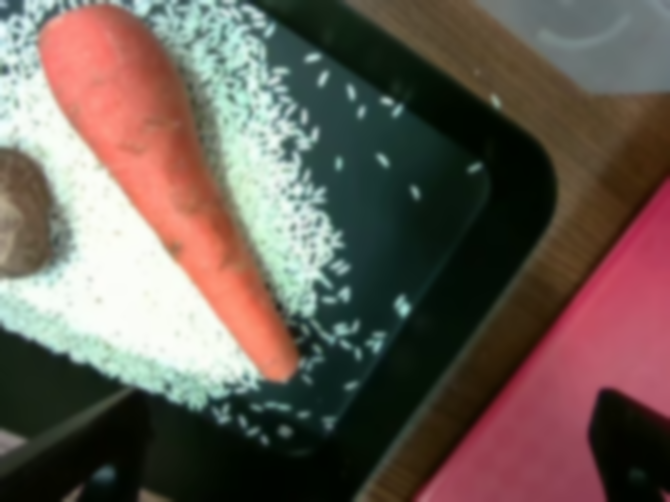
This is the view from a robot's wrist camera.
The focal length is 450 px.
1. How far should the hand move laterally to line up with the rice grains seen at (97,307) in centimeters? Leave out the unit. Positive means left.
+11.6
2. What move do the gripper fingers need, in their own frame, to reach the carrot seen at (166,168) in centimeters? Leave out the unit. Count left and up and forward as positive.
[+6.9, +3.1, +7.6]
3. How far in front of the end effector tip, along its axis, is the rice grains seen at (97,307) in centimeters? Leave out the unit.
8.9
